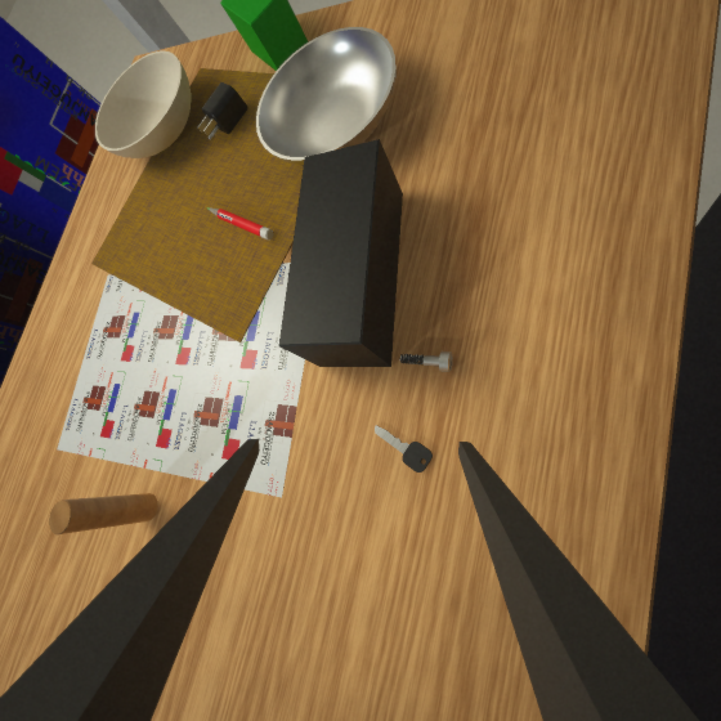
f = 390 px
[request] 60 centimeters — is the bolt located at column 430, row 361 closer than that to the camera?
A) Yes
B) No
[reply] A)
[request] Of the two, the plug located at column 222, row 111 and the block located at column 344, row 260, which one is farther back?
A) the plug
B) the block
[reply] A)
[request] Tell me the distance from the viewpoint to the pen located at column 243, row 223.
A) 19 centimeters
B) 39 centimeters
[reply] B)
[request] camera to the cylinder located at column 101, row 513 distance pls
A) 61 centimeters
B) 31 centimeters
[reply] B)
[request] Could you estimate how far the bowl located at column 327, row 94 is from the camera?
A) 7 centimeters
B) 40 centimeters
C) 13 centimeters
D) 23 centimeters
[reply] B)
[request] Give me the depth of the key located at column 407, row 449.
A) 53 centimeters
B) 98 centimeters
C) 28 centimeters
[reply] C)
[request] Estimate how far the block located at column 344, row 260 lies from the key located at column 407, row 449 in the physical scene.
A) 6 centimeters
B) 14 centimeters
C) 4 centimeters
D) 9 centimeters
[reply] B)
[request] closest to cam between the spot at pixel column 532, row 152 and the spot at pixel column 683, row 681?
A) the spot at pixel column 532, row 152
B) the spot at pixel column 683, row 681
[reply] A)
